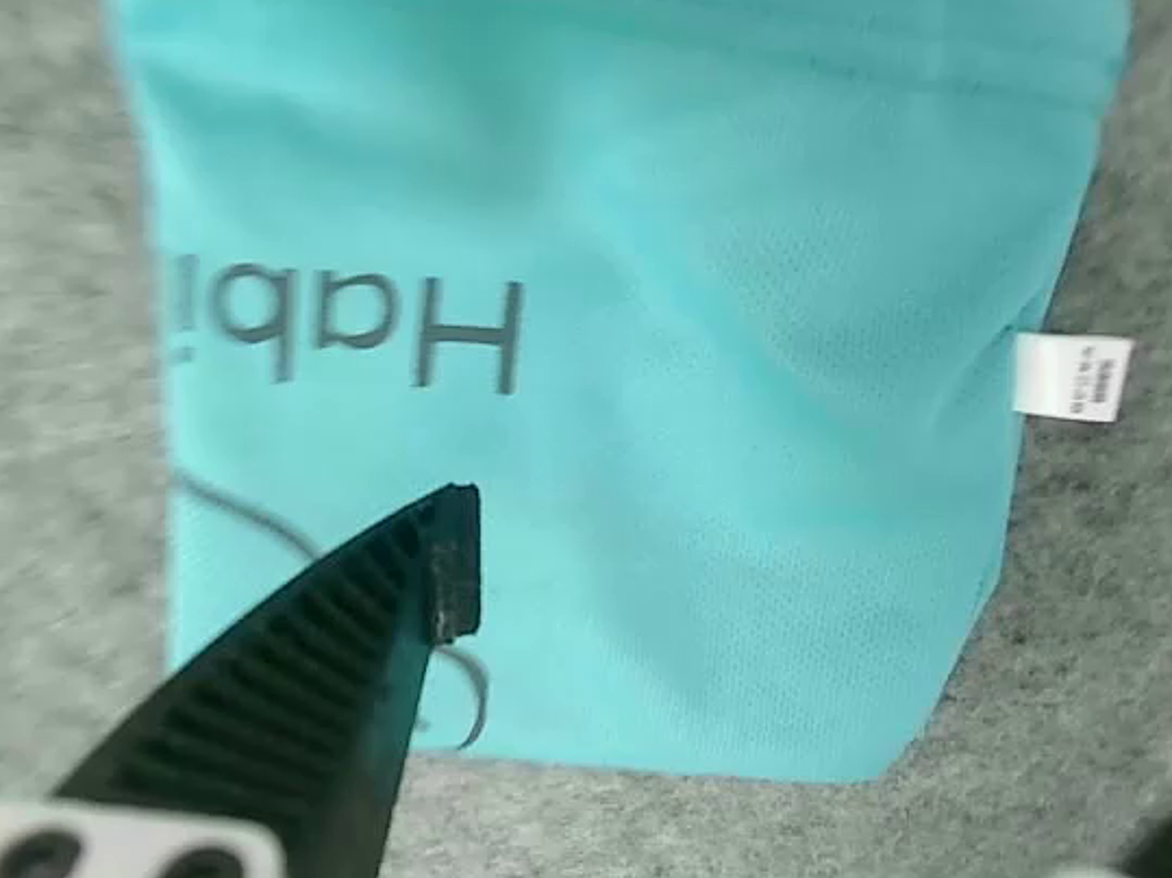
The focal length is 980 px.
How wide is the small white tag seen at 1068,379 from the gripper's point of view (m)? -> Roughly 0.019 m.
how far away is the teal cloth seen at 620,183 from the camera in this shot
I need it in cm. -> Looks like 16.0 cm.
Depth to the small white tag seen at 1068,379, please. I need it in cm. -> Somewhere near 17.9 cm.
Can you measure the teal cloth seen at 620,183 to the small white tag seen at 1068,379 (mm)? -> About 91 mm apart.
